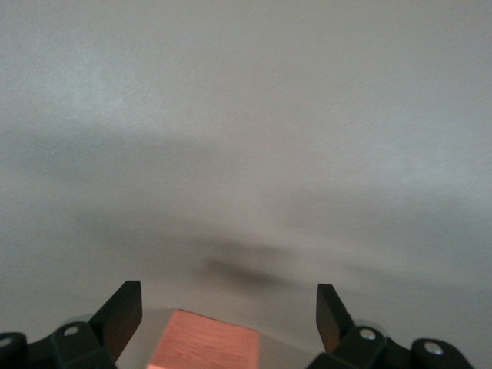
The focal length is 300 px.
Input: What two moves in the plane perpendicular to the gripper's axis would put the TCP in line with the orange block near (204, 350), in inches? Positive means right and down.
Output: [-0.7, 1.6]
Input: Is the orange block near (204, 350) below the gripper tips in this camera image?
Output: yes
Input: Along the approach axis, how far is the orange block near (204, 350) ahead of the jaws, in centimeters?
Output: 1.8
